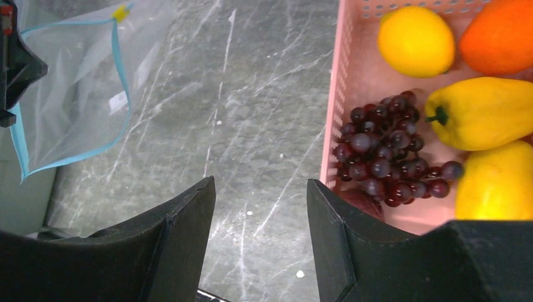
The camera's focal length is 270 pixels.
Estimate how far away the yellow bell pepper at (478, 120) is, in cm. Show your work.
Physical size ≈ 6.8 cm
Endpoints: (478, 77), (478, 150)
Size in pixels = 150 - 77 = 73 px
Depth = focal length × physical size / size in pixels = 270 × 6.8 / 73 = 25.2 cm
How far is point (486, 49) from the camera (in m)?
0.26
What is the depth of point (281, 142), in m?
0.38
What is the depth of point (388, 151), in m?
0.28
